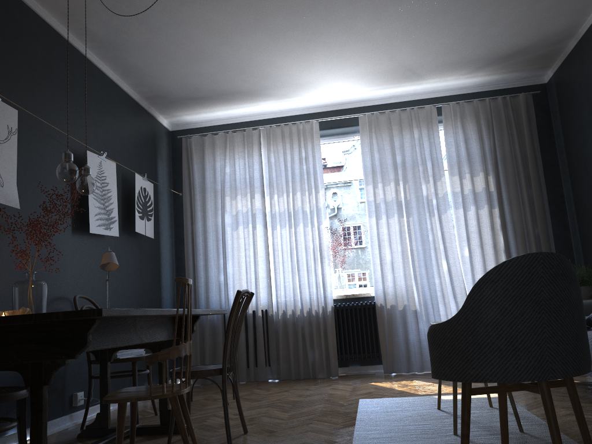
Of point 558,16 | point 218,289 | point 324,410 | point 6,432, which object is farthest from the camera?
point 218,289

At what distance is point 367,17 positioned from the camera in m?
4.18

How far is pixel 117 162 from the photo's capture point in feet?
14.8

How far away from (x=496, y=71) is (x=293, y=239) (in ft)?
9.03

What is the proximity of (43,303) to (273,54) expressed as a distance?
2924mm

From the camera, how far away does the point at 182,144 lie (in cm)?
589

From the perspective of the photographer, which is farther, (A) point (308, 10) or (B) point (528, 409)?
(A) point (308, 10)

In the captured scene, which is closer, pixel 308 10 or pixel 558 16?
pixel 308 10

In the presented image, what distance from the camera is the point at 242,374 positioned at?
5399 mm

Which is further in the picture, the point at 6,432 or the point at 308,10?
the point at 308,10

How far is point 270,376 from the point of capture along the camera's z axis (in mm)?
5404

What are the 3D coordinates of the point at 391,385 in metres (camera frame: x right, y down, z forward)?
(0.82, 1.33, 4.39)

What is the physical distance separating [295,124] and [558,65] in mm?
2770

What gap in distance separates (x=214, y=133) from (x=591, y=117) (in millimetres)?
3807

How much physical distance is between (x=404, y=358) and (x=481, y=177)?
2.03m

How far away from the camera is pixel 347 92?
5.58m

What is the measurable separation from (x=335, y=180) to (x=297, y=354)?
202 cm

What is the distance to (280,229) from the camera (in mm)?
5587

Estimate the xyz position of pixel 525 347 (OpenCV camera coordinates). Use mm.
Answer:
(825, 420, 1839)

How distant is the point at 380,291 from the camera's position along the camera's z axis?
5.32 m

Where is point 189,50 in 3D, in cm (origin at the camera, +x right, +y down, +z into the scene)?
(-93, -157, 447)

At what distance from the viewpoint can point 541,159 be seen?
17.4ft

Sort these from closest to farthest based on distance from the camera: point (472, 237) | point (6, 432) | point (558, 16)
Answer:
point (6, 432) → point (558, 16) → point (472, 237)
